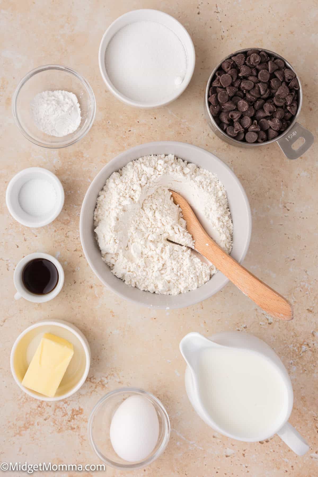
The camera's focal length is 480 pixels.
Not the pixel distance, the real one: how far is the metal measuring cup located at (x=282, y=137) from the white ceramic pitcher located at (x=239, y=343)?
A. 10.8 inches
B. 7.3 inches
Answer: B
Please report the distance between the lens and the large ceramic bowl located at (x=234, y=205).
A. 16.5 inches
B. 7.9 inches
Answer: A
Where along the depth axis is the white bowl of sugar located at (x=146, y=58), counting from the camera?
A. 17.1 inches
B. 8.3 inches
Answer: A
